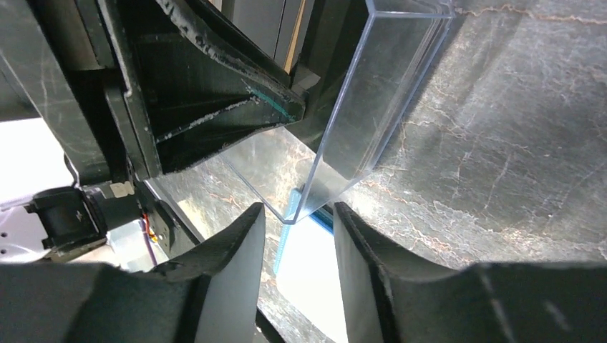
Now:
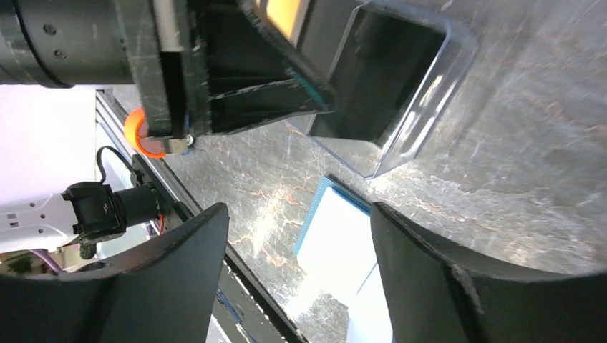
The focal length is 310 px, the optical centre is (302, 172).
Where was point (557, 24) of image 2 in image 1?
out of view
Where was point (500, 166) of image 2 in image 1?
[545, 194]
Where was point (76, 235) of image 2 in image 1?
[47, 250]
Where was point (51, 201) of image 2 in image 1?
[12, 217]
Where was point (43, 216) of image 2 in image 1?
[4, 234]
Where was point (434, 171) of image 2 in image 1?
[439, 194]
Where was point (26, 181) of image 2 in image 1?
[14, 181]
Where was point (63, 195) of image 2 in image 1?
[26, 207]
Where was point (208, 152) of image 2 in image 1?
hidden
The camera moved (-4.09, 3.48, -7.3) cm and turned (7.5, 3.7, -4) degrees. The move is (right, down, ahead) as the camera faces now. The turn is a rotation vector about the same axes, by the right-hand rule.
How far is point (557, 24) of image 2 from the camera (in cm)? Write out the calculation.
Match in image 1: out of view, so can't triangulate
Depth ≈ 16.5 cm
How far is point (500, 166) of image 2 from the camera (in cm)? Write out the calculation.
Match in image 1: (545, 194)
Lens distortion: small
Corrected for the turn = (545, 194) rotated by (-7.5, -3.7, 4) degrees = (515, 249)
Disparity in y = 249 - 166 = 83 px
Pixels from centre = 249 - 172 = 77 px
Depth = (focal length * move down - pixels from centre * move ahead) / disparity = (310 * 3.48 - 77 * (-7.3)) / 83 = (1078.8 - (-562.1)) / 83 = 1640.9 / 83 = 19.8 cm
